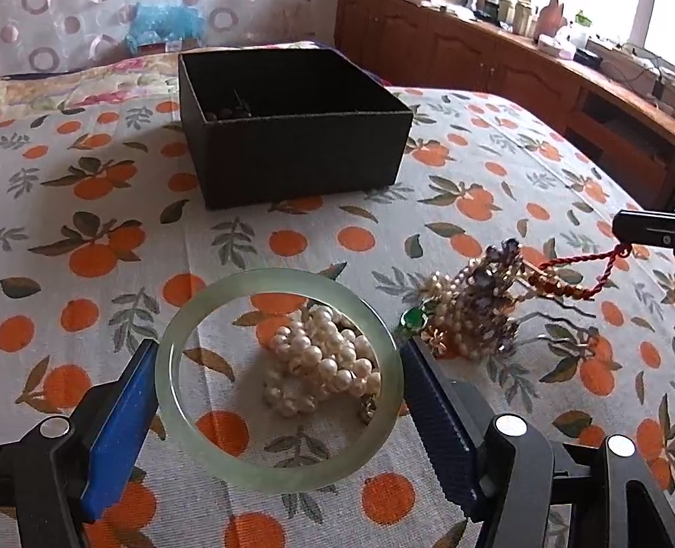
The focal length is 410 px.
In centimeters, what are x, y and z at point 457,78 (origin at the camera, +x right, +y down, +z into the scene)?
(51.1, -78.0, 150.4)

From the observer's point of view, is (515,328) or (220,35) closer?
(515,328)

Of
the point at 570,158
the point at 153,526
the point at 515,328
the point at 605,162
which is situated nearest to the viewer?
the point at 153,526

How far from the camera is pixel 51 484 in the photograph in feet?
0.173

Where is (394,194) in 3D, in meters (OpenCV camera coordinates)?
(0.038, -0.052, 0.270)

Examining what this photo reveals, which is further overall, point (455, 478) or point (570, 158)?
point (570, 158)

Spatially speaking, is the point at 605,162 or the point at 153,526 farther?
the point at 605,162

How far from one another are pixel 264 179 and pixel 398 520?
0.184 metres

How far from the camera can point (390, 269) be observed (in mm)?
220

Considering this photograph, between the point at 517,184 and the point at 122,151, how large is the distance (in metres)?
0.311

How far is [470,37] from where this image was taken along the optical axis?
1.367m

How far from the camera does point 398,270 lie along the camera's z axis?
0.220m

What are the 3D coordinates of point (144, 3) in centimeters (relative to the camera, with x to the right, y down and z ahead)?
(-89.4, -129.7, 150.0)

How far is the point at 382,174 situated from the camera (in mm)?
261

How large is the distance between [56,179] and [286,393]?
0.210 m

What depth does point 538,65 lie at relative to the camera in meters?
1.173

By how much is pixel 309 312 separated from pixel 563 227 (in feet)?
0.736

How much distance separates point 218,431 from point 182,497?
0.098 feet

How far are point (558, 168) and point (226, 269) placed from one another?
1.088ft

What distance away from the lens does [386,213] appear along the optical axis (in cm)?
25.5

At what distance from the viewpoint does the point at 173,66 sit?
44.55 inches

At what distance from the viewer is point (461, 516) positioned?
135 mm

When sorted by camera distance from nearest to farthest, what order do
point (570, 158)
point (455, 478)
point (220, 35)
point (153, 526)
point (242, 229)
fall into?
point (455, 478), point (153, 526), point (242, 229), point (570, 158), point (220, 35)
